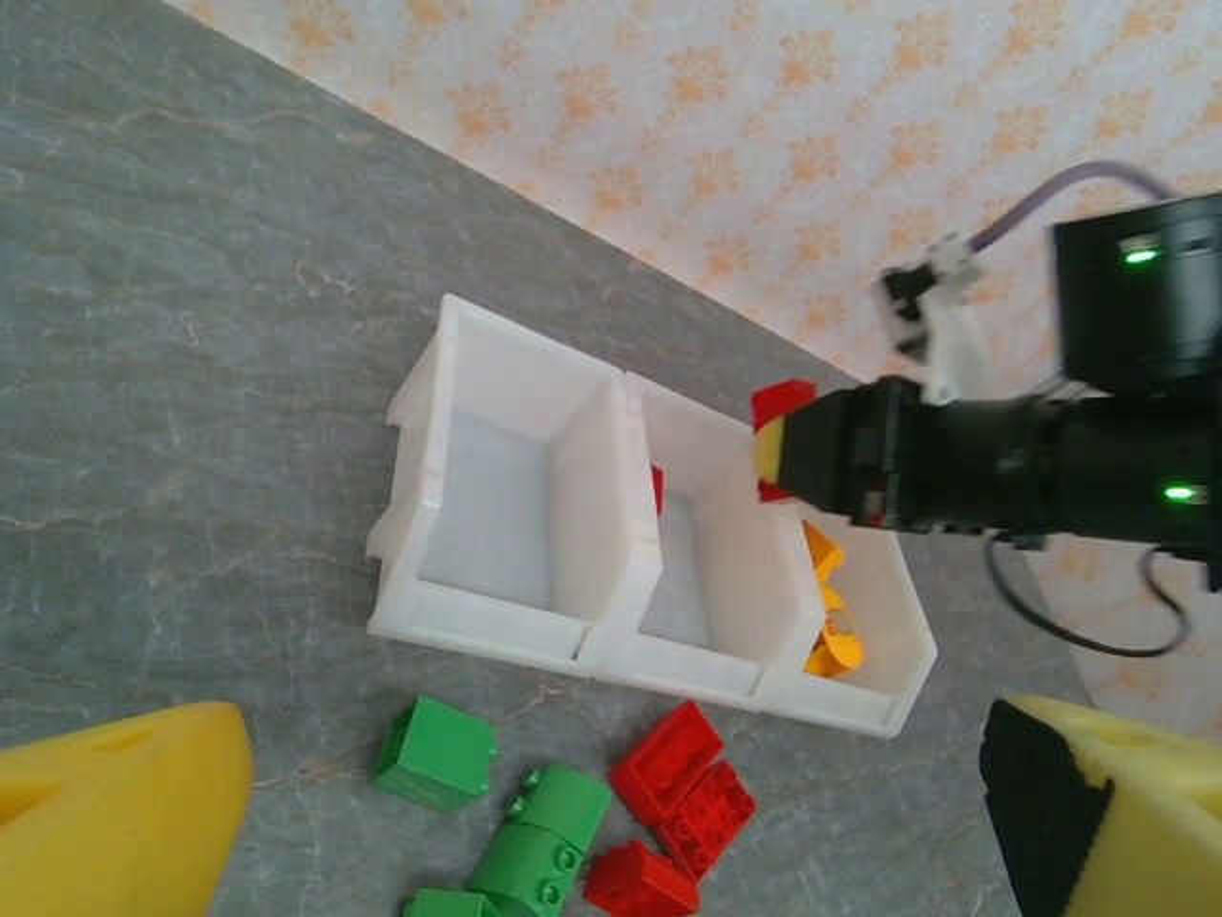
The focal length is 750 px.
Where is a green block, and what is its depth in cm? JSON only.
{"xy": [440, 749], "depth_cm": 31.6}
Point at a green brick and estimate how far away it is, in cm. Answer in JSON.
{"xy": [527, 864], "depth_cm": 31.8}
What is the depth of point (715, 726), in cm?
45.3
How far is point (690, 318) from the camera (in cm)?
73.1
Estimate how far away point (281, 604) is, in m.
0.34
